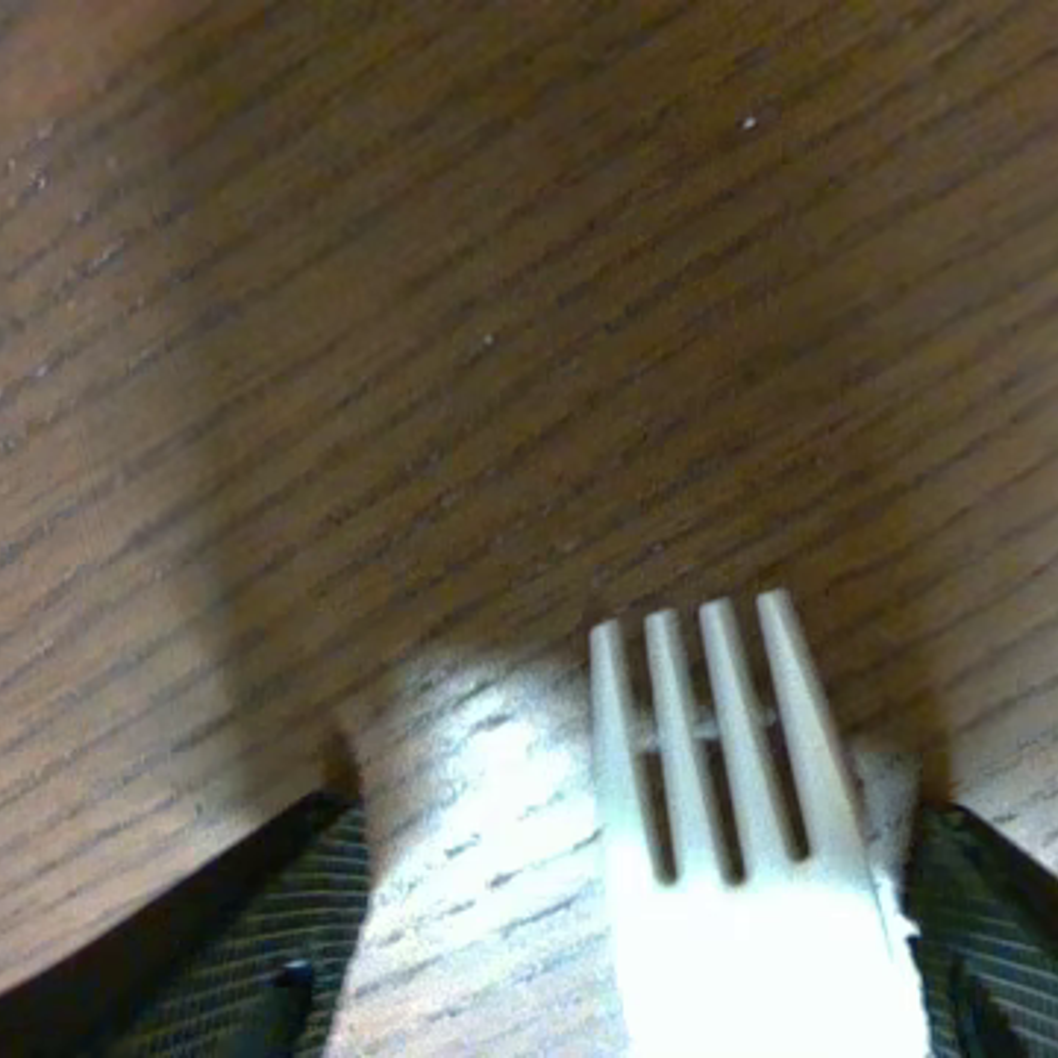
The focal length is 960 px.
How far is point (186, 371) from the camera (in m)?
0.08
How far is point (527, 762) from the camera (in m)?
0.09
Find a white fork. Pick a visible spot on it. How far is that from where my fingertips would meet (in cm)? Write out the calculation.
Where the fingertips would meet: pixel (629, 875), depth ≈ 9.5 cm
White fork: pixel (762, 956), depth ≈ 8.7 cm
Ahead = object depth - fingertip depth = 8.7 - 9.5 = -0.8 cm
Right of the fingertips ≈ 1.2 cm
Down from the fingertips ≈ 0.5 cm
Total distance = √(ahead² + right² + down²) = √((-0.8)² + 1.2² + 0.5²) = 1.5 cm
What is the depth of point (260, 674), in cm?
9.1
